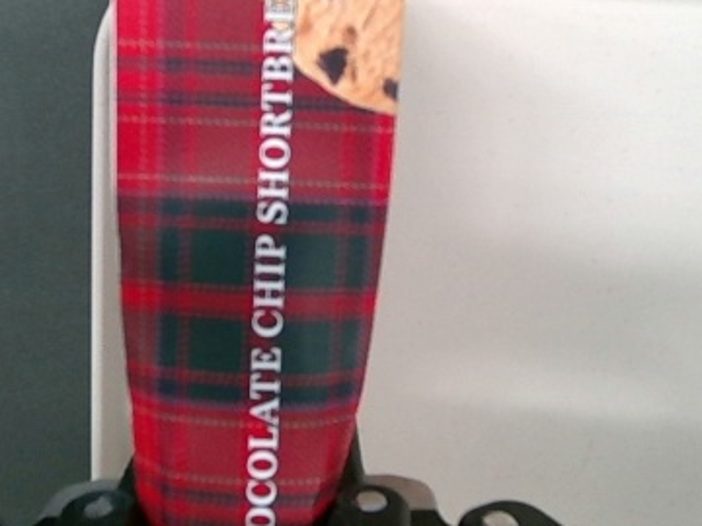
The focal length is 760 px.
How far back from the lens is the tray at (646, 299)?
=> Around 224 millimetres.
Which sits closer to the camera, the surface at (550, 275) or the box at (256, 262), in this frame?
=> The box at (256, 262).
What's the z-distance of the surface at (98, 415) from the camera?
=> Around 220 millimetres.
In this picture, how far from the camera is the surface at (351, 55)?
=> Around 99 millimetres.
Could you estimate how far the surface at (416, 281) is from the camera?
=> Around 220 millimetres.
